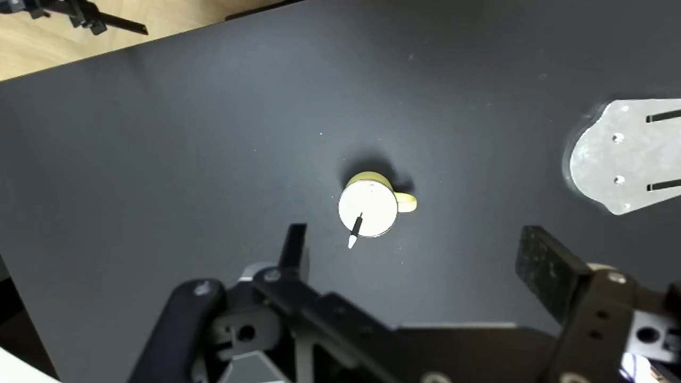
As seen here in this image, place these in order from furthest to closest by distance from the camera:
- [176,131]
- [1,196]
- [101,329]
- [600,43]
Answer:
[101,329] > [1,196] > [176,131] > [600,43]

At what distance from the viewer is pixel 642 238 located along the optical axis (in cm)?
67.7

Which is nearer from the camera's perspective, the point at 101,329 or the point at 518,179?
the point at 518,179

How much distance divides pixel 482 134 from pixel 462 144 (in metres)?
0.036

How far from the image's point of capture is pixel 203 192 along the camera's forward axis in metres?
0.718

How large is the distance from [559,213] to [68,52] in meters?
1.784

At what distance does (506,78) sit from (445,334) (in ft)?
2.038

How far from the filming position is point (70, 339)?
2.726ft

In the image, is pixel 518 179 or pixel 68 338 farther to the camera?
pixel 68 338

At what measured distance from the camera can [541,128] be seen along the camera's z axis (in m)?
0.641

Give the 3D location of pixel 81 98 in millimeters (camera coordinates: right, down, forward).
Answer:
(-460, -168, 689)

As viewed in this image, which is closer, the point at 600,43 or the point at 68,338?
the point at 600,43

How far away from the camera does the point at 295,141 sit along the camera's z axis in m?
0.680

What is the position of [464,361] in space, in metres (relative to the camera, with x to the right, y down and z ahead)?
(0.026, 0.037, 0.084)

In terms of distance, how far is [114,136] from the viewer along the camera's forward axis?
0.703m

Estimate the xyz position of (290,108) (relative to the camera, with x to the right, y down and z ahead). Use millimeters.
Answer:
(-89, -145, 666)

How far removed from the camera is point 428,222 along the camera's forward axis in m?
0.701

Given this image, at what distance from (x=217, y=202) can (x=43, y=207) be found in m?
0.345

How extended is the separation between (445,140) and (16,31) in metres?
1.773

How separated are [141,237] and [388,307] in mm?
494

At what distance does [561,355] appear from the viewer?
0.076 metres

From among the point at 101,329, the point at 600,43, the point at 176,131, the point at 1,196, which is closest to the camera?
the point at 600,43

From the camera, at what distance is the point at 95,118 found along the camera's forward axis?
69.6 centimetres
